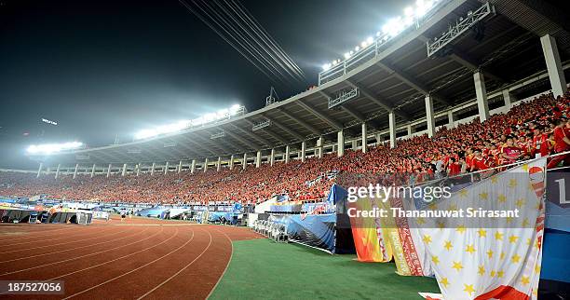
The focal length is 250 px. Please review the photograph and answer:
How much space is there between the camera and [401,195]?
6.55 metres

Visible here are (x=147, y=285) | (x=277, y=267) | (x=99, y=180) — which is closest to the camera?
(x=147, y=285)

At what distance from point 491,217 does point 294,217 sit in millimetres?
10065

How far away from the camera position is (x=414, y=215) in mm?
4941

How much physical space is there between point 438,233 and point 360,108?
73.3ft

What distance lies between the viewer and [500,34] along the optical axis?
14.8 metres

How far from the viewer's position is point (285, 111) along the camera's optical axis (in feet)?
91.6

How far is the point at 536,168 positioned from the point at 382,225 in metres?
4.14

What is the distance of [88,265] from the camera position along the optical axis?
638 centimetres

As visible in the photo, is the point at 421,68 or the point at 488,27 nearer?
the point at 488,27

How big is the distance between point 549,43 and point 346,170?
15206mm

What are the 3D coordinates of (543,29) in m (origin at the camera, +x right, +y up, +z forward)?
(13.67, 6.38, 13.17)

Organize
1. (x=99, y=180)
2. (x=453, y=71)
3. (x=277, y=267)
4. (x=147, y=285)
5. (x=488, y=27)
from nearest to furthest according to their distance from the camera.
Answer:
1. (x=147, y=285)
2. (x=277, y=267)
3. (x=488, y=27)
4. (x=453, y=71)
5. (x=99, y=180)

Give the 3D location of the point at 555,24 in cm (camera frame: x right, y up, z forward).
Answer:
(1388, 643, 1277)

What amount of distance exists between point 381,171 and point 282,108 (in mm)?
14729

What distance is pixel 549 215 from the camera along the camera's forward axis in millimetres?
3385

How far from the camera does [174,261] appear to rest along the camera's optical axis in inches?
299

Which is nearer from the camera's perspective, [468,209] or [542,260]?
[542,260]

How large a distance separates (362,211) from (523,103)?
15572 mm

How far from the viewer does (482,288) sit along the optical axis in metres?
3.50

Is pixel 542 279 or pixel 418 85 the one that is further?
pixel 418 85

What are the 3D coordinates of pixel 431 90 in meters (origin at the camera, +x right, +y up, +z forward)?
(12.05, 4.86, 20.45)

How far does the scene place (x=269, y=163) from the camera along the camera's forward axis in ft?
128
